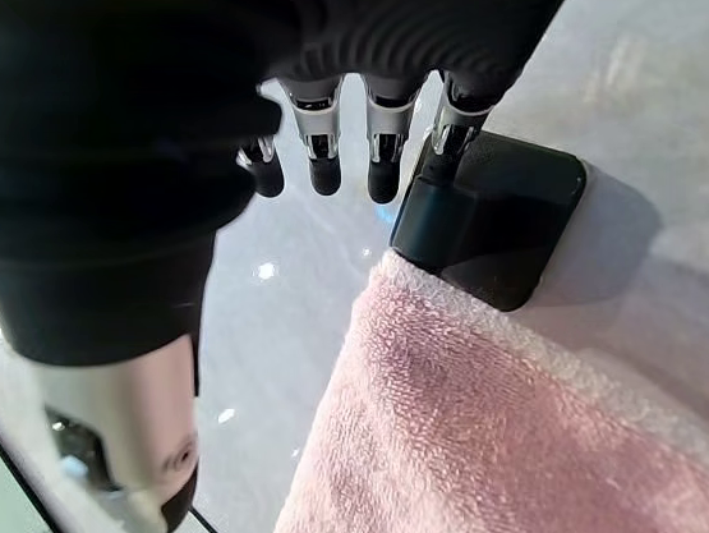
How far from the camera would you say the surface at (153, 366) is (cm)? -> Close to 6.4 centimeters.
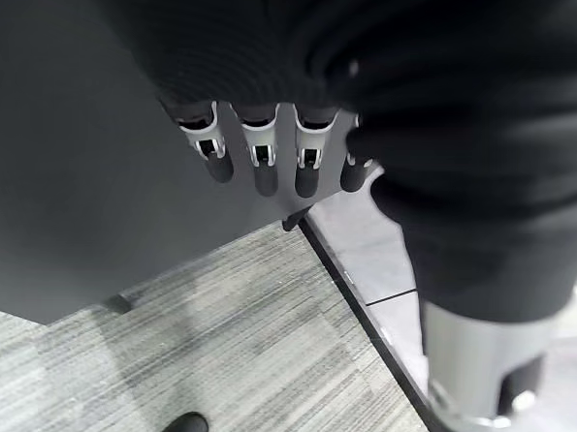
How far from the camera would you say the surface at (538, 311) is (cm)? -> Close to 6.7 centimeters.
